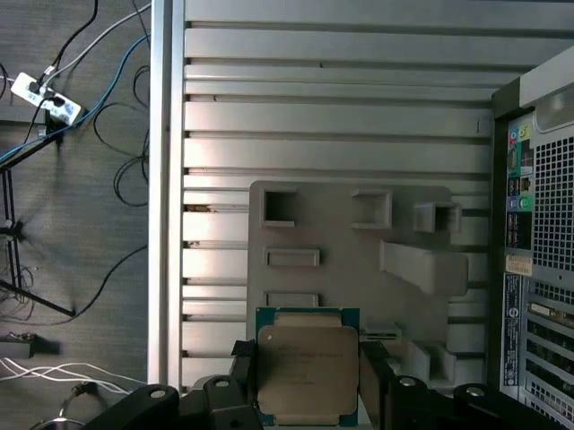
1. nearer the camera? the cpu at column 307, row 381 or the case at column 538, row 270
Options: the cpu | the case
the cpu
2. From the camera, how far is the surface at column 141, row 13?
Options: 53.6 centimeters | 24.5 centimeters | 117.5 centimeters | 257.3 centimeters
117.5 centimeters
3. What's the depth to the tray at column 341, row 233?
Options: 145.8 centimeters | 59.2 centimeters | 92.9 centimeters | 37.8 centimeters
37.8 centimeters
4. Distance between the cpu at column 307, row 381 and the tray at column 341, row 233 please
Options: 78.9 centimeters | 24.4 centimeters | 43.9 centimeters
24.4 centimeters
5. distance the surface at column 141, row 13 and the case at column 538, row 270
Options: 79.4 centimeters | 47.2 centimeters | 133.6 centimeters | 224.8 centimeters
133.6 centimeters
6. Find the depth of the surface at column 305, row 100.
Options: 38.2 centimeters | 87.6 centimeters | 132.7 centimeters | 57.8 centimeters
38.2 centimeters
7. Say how far the surface at column 305, row 100 is from the surface at column 274, row 181.
Options: 17.7 centimeters | 9.4 centimeters
9.4 centimeters
